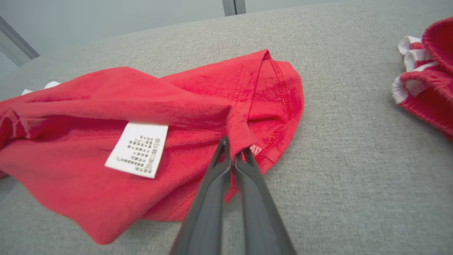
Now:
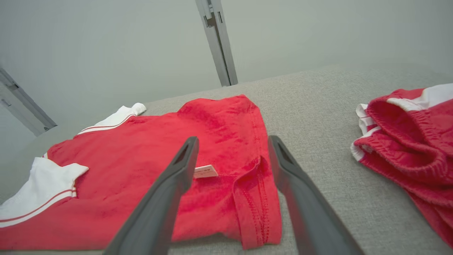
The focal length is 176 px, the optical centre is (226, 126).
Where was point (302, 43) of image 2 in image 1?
out of view
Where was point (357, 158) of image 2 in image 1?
[398, 100]
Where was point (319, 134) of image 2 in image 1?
[346, 70]
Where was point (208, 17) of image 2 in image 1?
out of view
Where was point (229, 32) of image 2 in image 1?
out of view
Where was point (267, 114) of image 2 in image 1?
[280, 43]
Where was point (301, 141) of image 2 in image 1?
[322, 76]
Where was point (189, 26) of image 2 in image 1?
out of view
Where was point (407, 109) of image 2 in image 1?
out of view
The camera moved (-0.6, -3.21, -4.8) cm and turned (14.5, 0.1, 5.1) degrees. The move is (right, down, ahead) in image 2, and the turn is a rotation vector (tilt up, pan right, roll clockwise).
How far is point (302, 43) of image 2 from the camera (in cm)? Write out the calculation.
In image 1: out of view, so can't triangulate
Depth ≈ 60.9 cm
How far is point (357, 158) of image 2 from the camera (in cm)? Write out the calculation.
In image 1: (398, 100)
Lens distortion: too large to triangulate
Depth ≈ 17.8 cm
